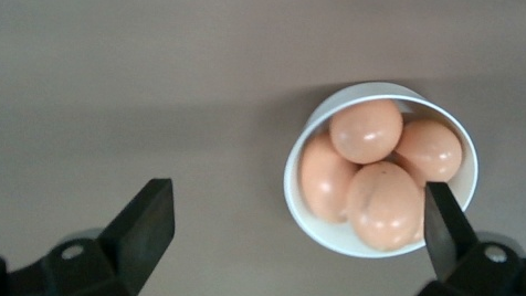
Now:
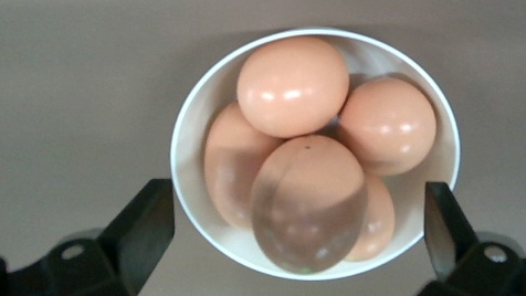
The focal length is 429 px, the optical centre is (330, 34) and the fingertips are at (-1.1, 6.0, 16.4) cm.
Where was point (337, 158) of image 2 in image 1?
[402, 179]
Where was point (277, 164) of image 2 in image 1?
[367, 184]
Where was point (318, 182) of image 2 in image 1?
[393, 196]
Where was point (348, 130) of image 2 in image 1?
[404, 157]
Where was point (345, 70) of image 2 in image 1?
[400, 116]
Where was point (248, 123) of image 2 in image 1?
[337, 153]
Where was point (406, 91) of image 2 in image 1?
[441, 130]
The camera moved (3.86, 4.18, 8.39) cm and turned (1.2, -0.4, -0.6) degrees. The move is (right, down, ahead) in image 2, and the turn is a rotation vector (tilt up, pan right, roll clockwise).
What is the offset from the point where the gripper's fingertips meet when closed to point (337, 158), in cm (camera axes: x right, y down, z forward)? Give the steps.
In image 1: (402, 179)
Lens distortion: small
Without the rotation = (402, 179) rotated by (-1.2, 0.4, 0.6) degrees = (404, 190)
Shift in x = 404 − 337 = 67 px
Pixels from centre = 404 − 330 = 74 px
Depth = (focal length × move right − pixels from centre × move ahead) / shift = (429 × 3.86 − 74 × 8.39) / 67 = (1655.94 − 620.86) / 67 = 1035.08 / 67 = 15.4 cm
Right of the camera = (x − centre x) × depth / focal length = (337 − 330) × 15.4 / 429 = 0.3 cm
Down from the camera = (y − centre y) × depth / focal length = (158 − 34) × 15.4 / 429 = 4.5 cm
Offset = (right, down, depth) − fingertips = (0.3, 4.5, 15.4) − (-1.1, 6.0, 16.4) = (1.4, -1.5, -1.0) cm
Between the fingers? maybe
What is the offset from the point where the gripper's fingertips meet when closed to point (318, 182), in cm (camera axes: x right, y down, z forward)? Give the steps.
In image 1: (393, 196)
Lens distortion: small
Without the rotation = (393, 196) rotated by (-1.2, 0.4, 0.6) degrees = (395, 207)
Shift in x = 395 − 318 = 77 px
Pixels from centre = 395 − 330 = 65 px
Depth = (focal length × move right − pixels from centre × move ahead) / shift = (429 × 3.86 − 65 × 8.39) / 77 = (1655.94 − 545.35) / 77 = 1110.59 / 77 = 14.4 cm
Right of the camera = (x − centre x) × depth / focal length = (318 − 330) × 14.4 / 429 = -0.4 cm
Down from the camera = (y − centre y) × depth / focal length = (182 − 34) × 14.4 / 429 = 5.0 cm
Offset = (right, down, depth) − fingertips = (-0.4, 5.0, 14.4) − (-1.1, 6.0, 16.4) = (0.7, -1.0, -2.0) cm
Between the fingers? maybe
